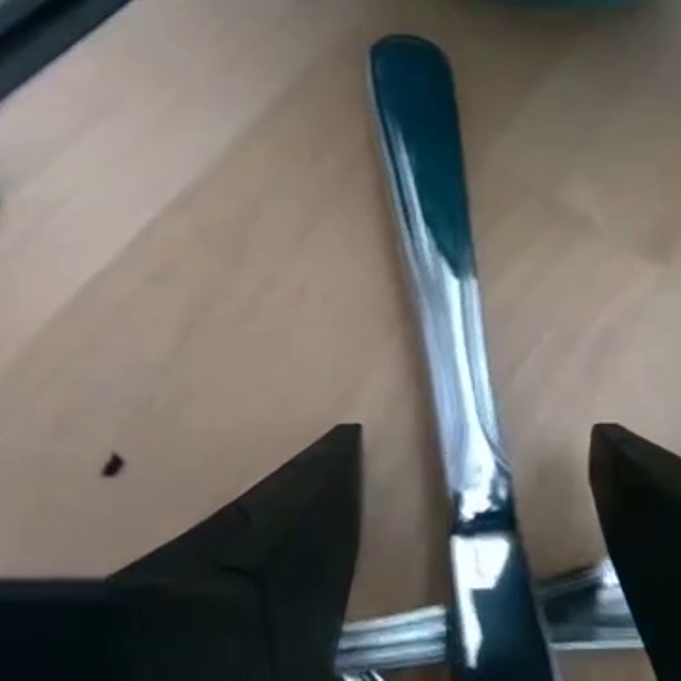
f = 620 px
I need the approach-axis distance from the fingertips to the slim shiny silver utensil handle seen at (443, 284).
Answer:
0.007 m
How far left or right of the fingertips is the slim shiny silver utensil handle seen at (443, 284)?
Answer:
0.006 m to the left
